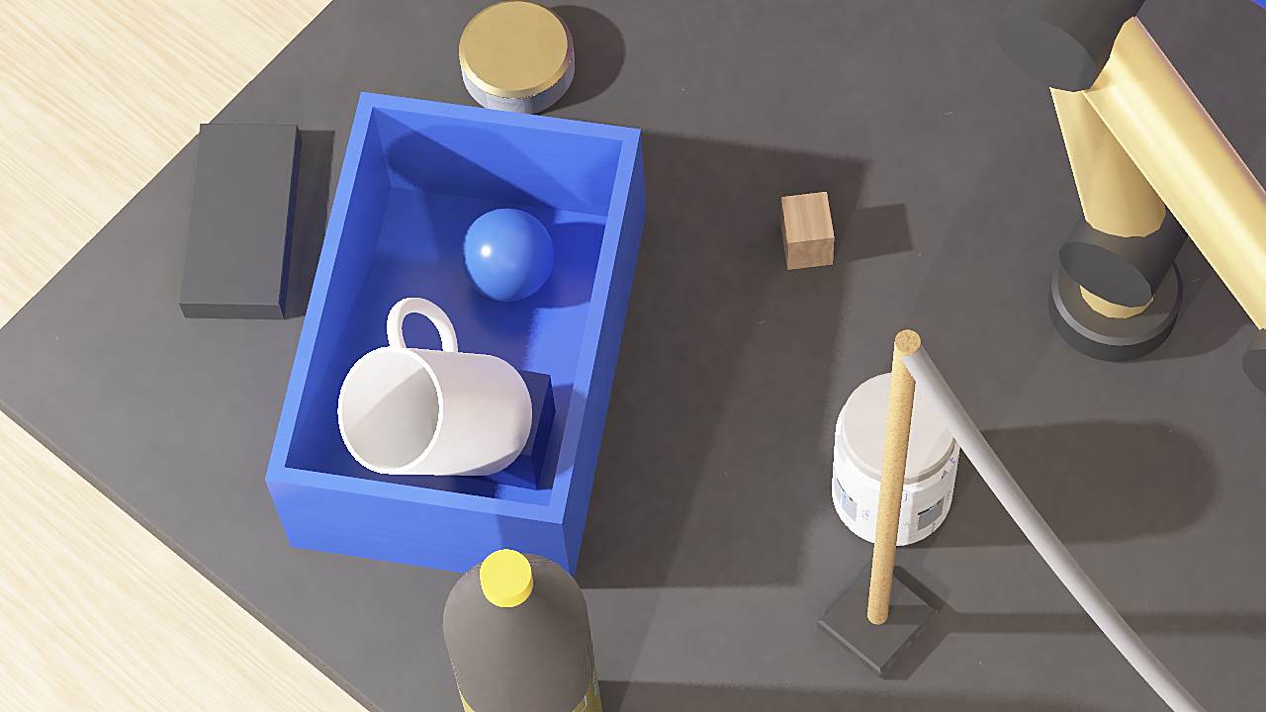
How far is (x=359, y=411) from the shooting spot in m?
1.931

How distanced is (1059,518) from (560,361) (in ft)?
1.215

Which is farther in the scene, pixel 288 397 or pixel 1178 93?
pixel 288 397

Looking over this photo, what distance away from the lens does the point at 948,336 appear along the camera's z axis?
209.3 cm

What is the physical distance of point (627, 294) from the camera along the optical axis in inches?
82.71

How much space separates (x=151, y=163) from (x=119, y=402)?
3.592 ft

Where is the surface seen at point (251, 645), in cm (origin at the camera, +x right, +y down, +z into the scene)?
(-38.0, 28.8, 291.2)

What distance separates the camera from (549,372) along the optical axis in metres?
2.089

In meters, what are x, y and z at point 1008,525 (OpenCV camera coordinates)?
(0.260, 0.118, 2.029)

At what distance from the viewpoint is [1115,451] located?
6.726 ft

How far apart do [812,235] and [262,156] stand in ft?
1.344

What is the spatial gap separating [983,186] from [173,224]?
0.596 meters

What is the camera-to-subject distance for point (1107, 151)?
1.879 meters

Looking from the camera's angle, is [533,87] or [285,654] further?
[285,654]

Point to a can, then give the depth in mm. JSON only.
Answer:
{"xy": [516, 56], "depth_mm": 2166}

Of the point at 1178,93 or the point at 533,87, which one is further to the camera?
the point at 533,87

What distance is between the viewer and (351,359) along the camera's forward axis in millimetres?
2100

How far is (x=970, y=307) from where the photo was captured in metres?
2.102

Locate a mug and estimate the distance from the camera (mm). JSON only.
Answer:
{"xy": [407, 405], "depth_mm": 1979}
